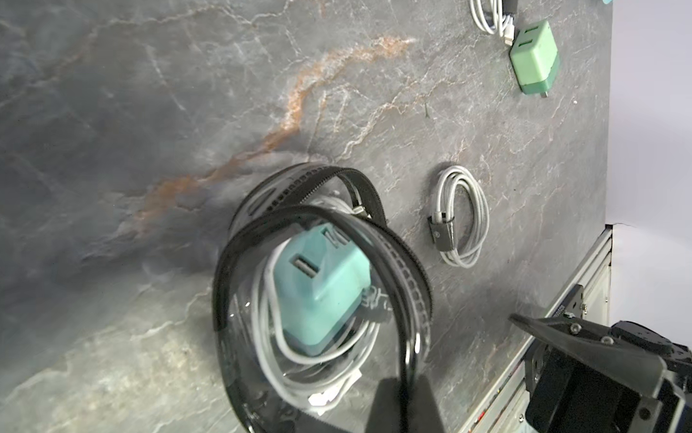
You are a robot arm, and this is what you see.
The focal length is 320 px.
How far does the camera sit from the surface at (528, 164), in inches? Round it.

13 inches

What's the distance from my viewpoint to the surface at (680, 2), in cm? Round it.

42 centimeters

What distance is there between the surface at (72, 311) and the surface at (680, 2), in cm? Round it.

74 centimeters

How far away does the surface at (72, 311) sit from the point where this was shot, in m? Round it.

0.12 meters

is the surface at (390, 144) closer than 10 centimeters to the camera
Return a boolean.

false

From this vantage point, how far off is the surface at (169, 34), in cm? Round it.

13 centimeters

